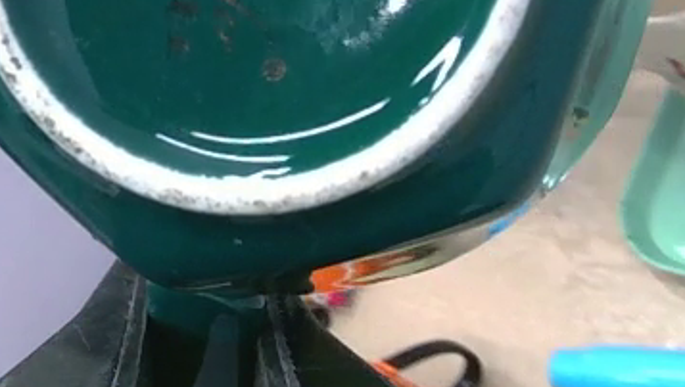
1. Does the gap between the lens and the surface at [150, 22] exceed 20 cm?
no
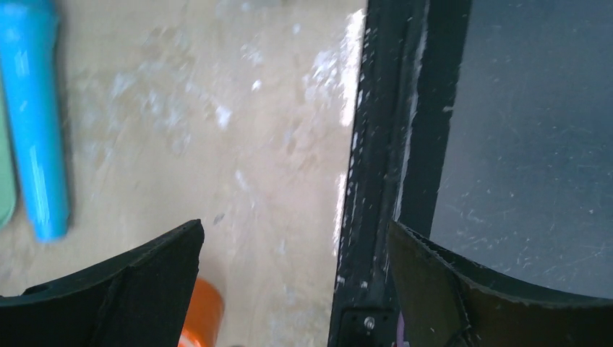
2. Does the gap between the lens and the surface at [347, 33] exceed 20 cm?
yes
